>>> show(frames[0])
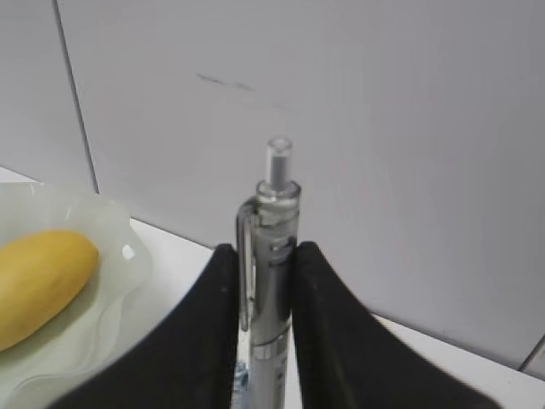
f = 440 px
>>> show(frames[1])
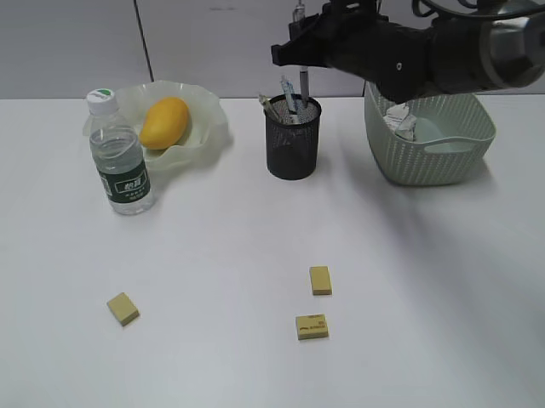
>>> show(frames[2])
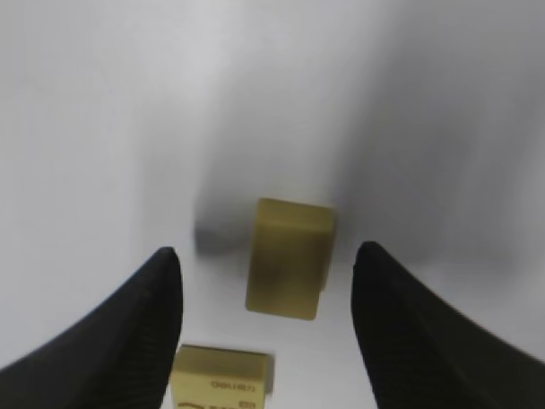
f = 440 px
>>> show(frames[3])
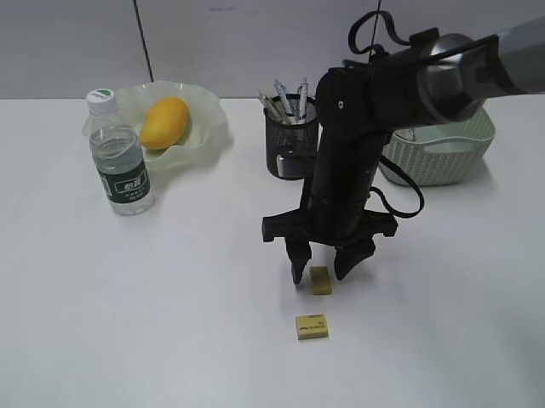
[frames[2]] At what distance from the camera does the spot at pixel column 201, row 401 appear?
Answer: 15.4 cm.
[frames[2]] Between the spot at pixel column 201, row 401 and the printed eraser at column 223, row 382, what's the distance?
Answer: 1.3 cm.
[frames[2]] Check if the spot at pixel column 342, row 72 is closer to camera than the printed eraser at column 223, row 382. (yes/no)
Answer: Yes.
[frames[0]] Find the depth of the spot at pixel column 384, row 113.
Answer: 25.3 cm.
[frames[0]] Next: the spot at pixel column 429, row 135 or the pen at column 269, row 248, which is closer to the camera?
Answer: The pen at column 269, row 248.
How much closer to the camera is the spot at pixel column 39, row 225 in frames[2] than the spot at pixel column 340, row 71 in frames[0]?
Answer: 11.3 cm.
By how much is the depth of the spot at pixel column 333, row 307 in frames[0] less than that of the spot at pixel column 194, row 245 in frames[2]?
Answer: 4.8 cm.
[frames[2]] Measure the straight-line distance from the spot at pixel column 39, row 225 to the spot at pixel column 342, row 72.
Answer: 10.2 cm.
